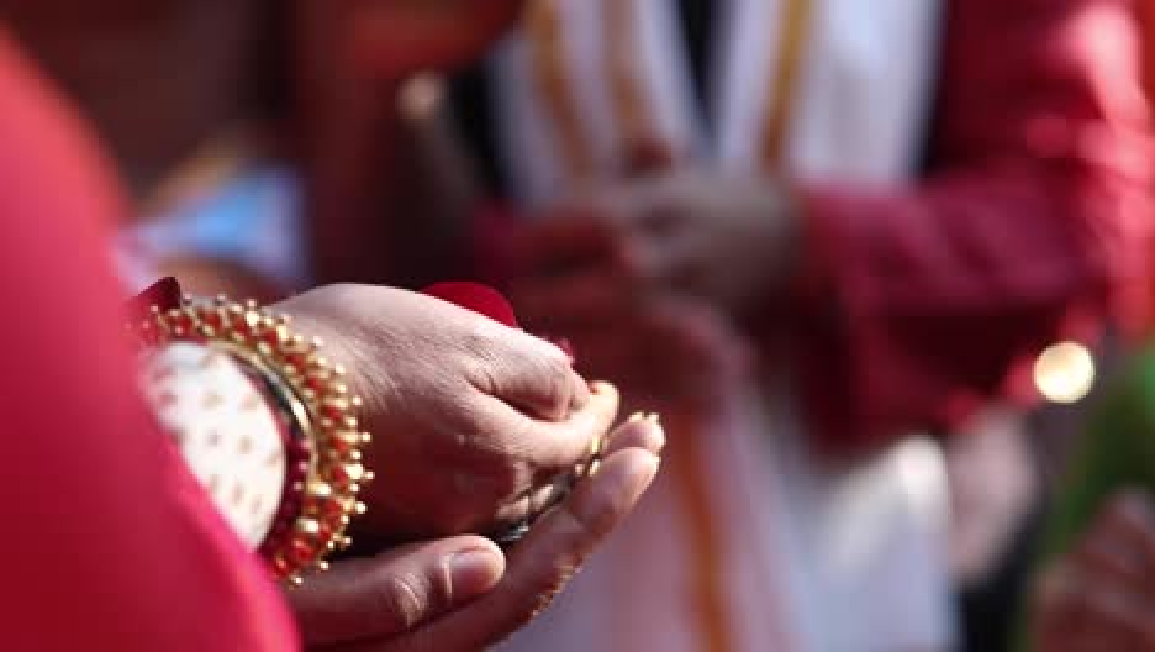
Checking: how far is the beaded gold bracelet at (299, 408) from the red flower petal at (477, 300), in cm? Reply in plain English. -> The segment joining the beaded gold bracelet at (299, 408) and the red flower petal at (477, 300) has a length of 6.5cm.
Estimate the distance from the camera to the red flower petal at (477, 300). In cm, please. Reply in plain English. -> Relative to the camera, the red flower petal at (477, 300) sits at a depth of 99.4cm.
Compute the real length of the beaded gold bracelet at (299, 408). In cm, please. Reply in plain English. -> The length of the beaded gold bracelet at (299, 408) is about 6.8cm.
